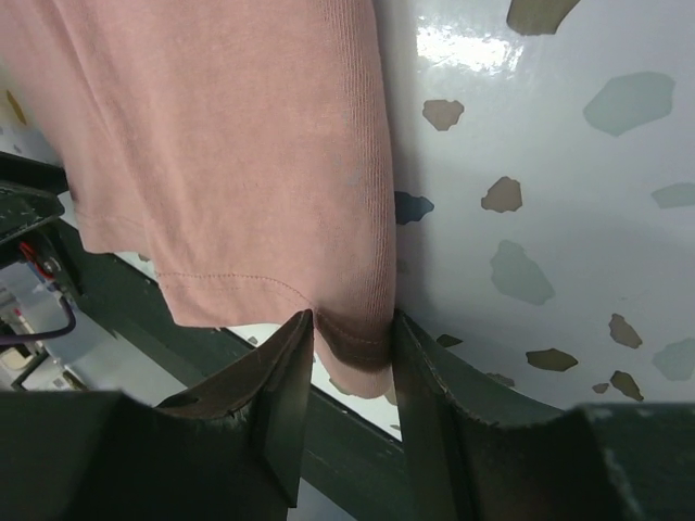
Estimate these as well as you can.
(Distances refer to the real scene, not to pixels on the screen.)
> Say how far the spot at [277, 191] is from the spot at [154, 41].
6.0 centimetres
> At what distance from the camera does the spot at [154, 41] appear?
13.1 centimetres
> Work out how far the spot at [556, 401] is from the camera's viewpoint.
12.8 centimetres
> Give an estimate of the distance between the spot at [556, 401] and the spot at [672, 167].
7.7 centimetres
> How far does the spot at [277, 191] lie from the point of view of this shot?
13.5 centimetres
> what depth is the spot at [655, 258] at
8.9 centimetres
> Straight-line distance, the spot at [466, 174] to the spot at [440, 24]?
3.4 centimetres
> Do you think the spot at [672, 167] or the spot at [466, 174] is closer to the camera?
the spot at [672, 167]
